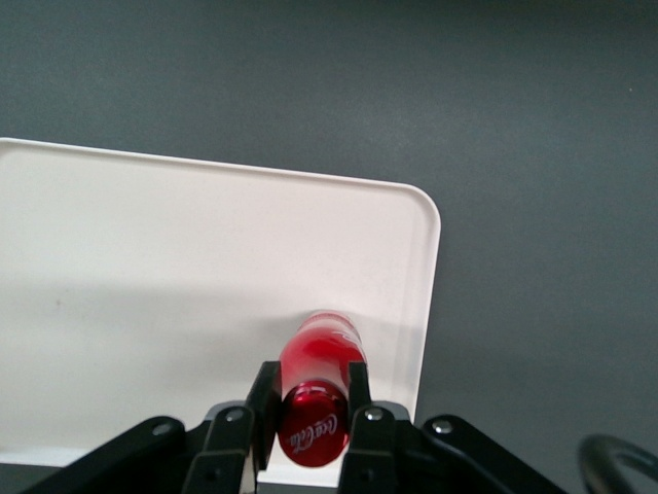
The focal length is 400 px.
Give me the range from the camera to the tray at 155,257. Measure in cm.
32.3 centimeters
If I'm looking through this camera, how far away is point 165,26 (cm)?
31.0 centimeters
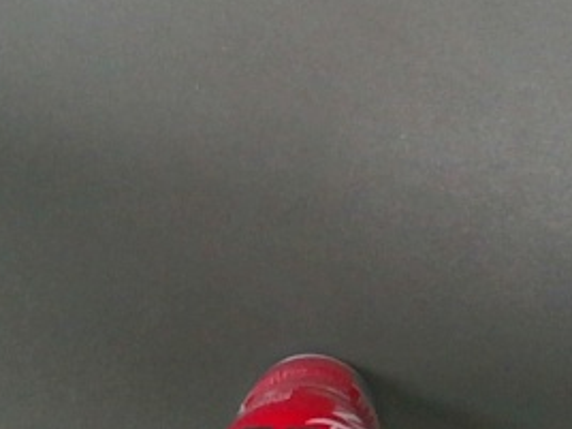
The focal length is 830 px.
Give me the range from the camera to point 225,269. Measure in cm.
33.5 centimeters
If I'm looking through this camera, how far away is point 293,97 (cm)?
34.1 centimeters
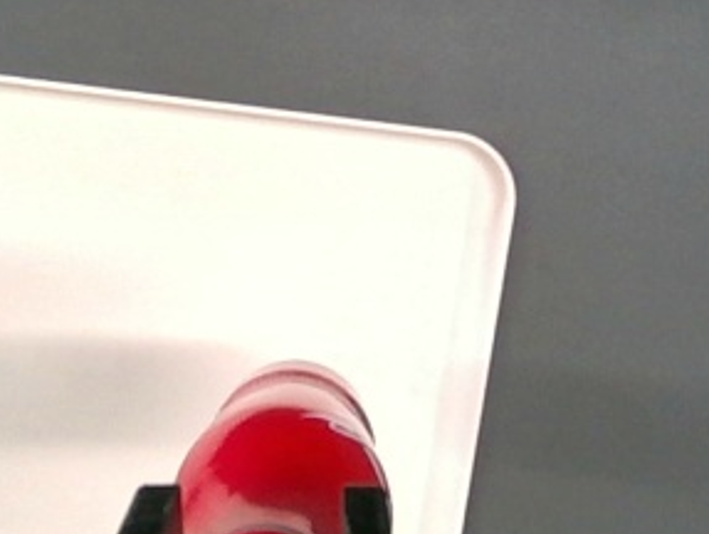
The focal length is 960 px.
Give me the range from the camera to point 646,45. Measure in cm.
48.3 centimeters
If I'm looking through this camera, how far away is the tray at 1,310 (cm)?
46.9 centimeters
